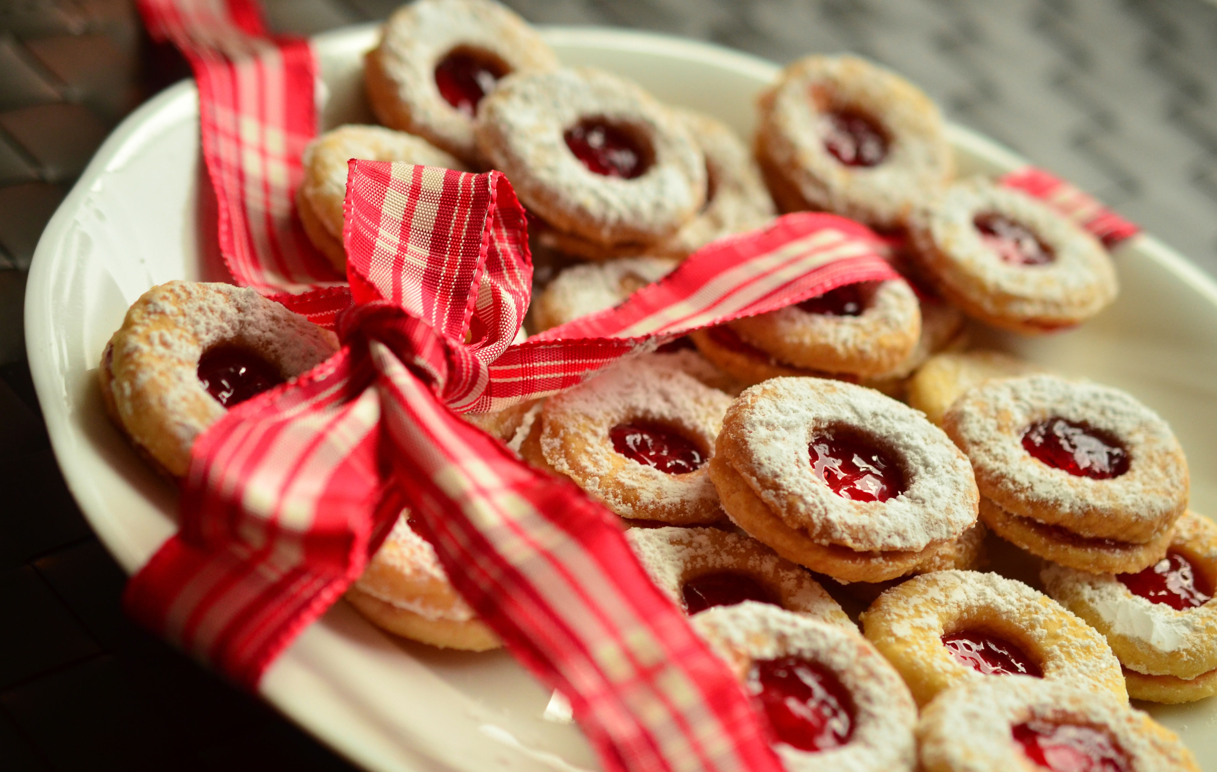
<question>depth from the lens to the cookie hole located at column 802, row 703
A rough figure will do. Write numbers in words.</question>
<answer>Twenty-four centimetres.</answer>
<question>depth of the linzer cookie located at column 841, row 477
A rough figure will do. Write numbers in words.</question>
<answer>Twenty-seven centimetres.</answer>
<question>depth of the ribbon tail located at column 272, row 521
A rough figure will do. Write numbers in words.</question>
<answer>Twenty-two centimetres.</answer>
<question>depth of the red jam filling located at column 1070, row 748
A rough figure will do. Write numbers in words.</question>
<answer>Twenty-four centimetres.</answer>
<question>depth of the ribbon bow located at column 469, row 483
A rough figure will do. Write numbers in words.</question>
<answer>Twenty-three centimetres.</answer>
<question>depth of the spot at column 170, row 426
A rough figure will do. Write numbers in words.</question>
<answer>Twenty-four centimetres.</answer>
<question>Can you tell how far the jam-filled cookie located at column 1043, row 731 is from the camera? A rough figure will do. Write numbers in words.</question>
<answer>Twenty-four centimetres.</answer>
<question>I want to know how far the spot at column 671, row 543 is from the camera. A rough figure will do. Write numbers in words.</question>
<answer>Twenty-seven centimetres.</answer>
